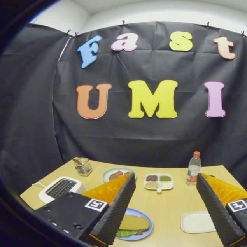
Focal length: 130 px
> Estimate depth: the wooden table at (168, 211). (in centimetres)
36.7cm.
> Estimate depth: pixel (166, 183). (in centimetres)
56.1cm.
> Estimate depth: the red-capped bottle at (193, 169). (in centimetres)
47.3cm.
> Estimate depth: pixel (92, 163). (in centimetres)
87.9cm.
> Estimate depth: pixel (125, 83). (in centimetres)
87.0cm.
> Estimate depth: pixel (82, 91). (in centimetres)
98.6cm.
